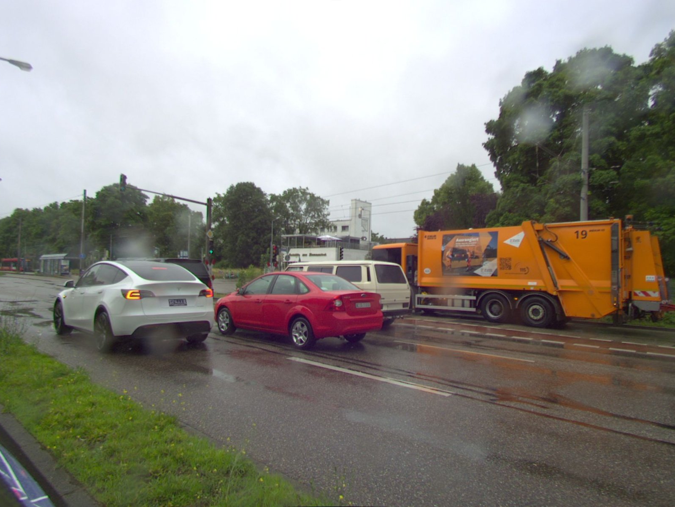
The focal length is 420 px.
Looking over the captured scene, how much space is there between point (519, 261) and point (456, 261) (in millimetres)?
2230

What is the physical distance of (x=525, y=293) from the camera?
13.4 m

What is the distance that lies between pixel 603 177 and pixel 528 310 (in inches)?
610

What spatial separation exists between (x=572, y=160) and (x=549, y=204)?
9.43 ft

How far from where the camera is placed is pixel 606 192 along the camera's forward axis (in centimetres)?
2943

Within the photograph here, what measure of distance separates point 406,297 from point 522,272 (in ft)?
14.7

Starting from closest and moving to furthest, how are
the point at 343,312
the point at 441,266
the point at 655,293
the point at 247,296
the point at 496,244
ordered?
1. the point at 343,312
2. the point at 247,296
3. the point at 655,293
4. the point at 496,244
5. the point at 441,266

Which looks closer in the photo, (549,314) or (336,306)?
(336,306)

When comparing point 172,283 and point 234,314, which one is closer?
point 172,283

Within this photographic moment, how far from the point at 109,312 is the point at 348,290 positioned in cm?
410

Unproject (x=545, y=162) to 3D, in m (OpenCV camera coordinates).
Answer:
(14.59, -6.17, 29.46)

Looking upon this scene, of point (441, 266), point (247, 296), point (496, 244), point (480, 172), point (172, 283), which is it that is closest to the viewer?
point (172, 283)

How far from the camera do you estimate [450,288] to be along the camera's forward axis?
1601cm

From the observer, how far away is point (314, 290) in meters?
8.04

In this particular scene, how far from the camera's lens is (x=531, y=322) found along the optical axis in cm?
1326

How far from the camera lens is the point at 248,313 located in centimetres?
913

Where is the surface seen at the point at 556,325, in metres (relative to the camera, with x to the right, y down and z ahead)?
(6.65, 2.13, 12.77)

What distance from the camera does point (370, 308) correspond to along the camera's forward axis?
26.6 ft

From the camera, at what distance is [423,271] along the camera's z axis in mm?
16195

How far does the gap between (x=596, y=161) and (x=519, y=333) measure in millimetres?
17107

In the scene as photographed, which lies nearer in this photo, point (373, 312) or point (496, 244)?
point (373, 312)

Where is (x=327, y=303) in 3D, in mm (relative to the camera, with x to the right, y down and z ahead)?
(-191, 902, 7745)

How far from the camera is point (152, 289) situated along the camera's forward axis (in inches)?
272
